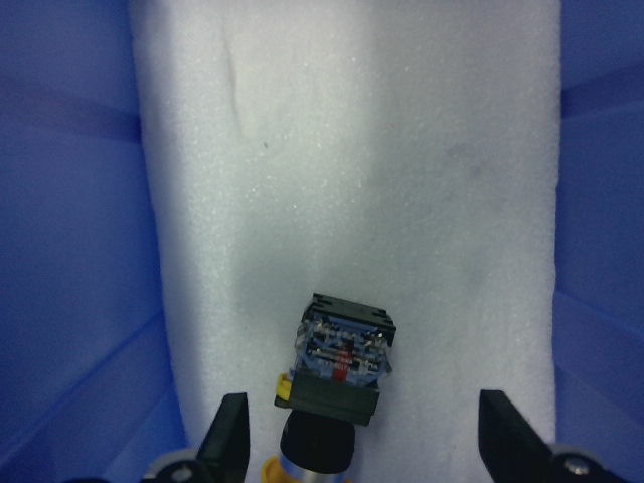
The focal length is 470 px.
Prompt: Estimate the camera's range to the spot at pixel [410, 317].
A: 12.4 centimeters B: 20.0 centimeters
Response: B

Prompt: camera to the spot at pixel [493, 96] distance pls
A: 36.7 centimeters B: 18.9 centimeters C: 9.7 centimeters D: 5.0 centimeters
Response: B

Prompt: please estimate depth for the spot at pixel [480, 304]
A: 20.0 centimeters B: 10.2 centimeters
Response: A

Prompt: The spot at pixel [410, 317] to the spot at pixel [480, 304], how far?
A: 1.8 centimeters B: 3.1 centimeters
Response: B

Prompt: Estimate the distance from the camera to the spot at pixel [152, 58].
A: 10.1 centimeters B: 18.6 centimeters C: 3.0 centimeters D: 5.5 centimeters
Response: B

